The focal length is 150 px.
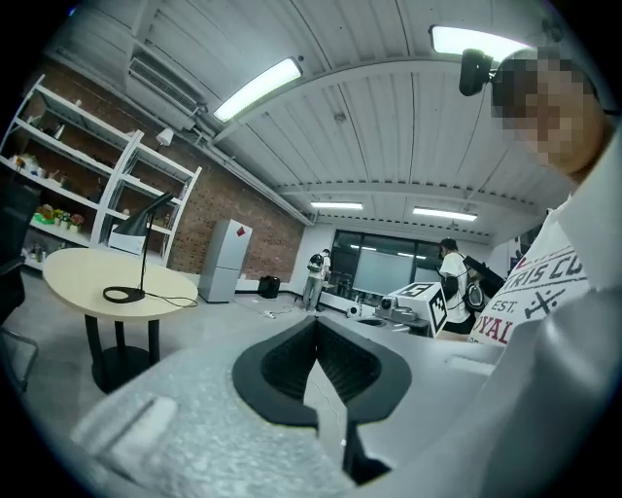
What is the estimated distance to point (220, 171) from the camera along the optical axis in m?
2.335

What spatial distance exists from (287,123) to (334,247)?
359.5cm

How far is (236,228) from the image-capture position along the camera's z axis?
7.579 feet

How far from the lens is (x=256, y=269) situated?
3.486 metres

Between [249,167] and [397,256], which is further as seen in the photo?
[397,256]

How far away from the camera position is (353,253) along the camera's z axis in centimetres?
429.6

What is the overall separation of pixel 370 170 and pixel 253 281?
344.9 centimetres

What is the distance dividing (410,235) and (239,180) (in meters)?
4.456

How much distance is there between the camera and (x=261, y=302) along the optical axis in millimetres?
2974

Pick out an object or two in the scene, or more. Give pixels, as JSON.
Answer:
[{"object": "lamp", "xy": [143, 216]}]

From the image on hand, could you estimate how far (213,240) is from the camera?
2319mm

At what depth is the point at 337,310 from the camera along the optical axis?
3.949 metres

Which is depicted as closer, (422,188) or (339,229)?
(422,188)

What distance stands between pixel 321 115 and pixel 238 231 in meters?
2.116

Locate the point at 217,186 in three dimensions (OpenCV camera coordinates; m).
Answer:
(-1.768, -1.112, 2.353)

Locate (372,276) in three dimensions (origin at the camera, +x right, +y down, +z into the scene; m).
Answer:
(1.698, 0.868, 3.891)

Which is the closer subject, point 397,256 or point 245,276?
point 245,276

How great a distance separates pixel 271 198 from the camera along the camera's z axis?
3.405m
